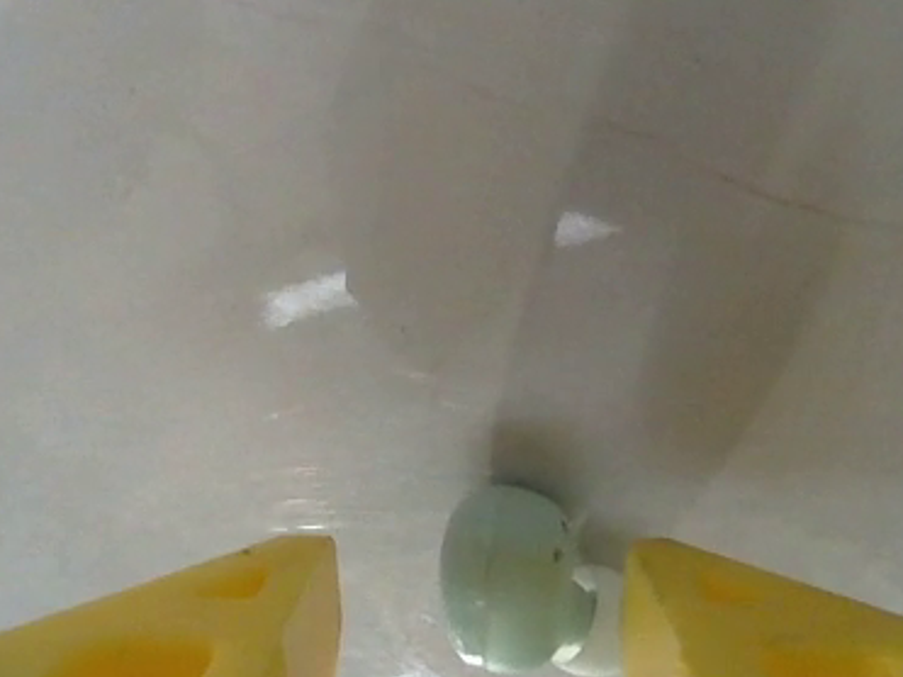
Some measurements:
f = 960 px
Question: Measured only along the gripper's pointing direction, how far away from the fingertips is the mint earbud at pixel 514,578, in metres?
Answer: ~0.006 m

